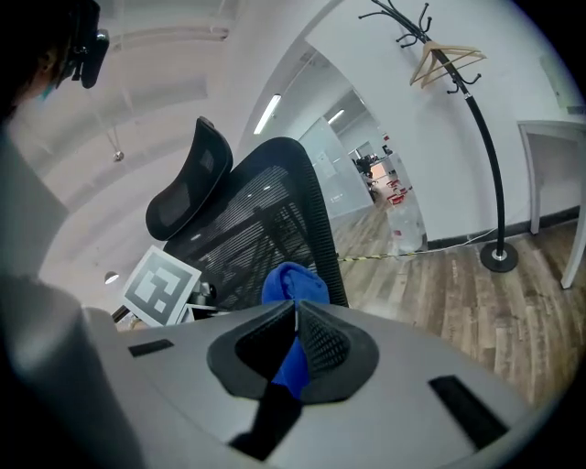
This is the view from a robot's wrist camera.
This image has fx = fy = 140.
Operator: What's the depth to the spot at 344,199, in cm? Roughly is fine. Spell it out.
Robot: Three hundred forty-seven centimetres.
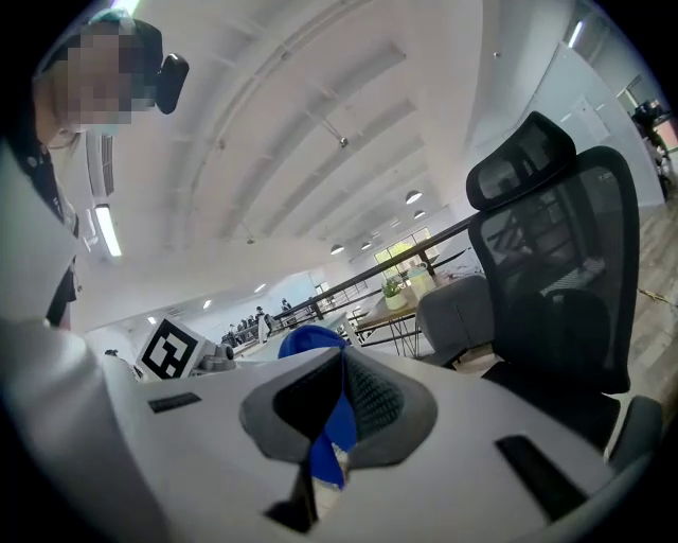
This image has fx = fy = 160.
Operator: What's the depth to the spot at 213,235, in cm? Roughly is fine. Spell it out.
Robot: Three hundred forty-eight centimetres.
